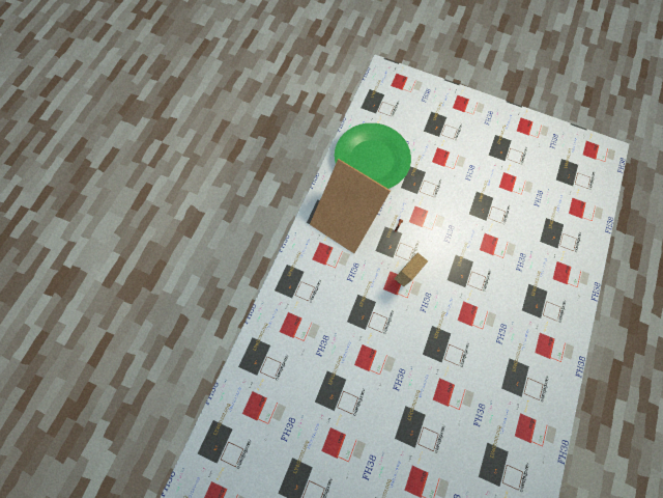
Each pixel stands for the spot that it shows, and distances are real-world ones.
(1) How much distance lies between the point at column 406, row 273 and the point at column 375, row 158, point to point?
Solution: Around 36.3 cm.
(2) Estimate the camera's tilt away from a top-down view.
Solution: Around 16°.
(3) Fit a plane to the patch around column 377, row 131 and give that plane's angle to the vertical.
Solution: Around 67°.
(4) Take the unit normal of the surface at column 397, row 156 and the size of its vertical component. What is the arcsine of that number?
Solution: Around 71°.
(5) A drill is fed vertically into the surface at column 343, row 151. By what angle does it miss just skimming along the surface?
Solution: Around 68°.
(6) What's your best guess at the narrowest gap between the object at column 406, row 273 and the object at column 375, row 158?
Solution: Around 20.1 cm.
